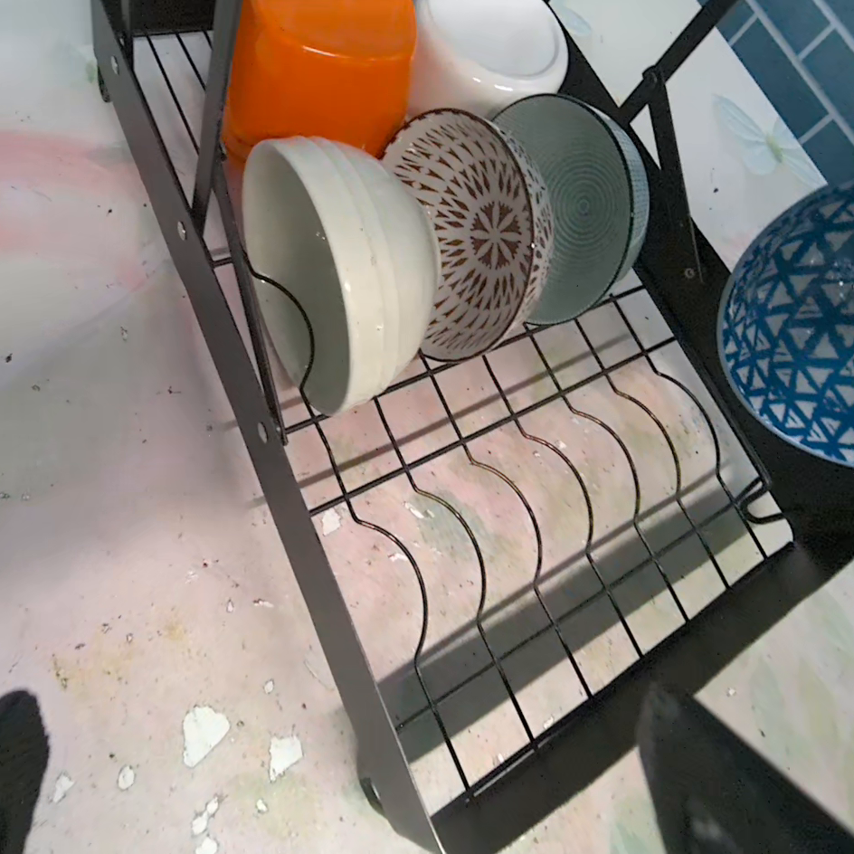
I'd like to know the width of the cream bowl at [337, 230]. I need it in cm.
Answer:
Best guess: 7.7 centimetres.
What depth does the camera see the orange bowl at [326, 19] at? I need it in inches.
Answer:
Its depth is about 11.0 inches.
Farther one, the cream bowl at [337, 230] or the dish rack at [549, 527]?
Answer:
The dish rack.
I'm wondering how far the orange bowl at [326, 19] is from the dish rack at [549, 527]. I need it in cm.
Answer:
26.4 centimetres or so.
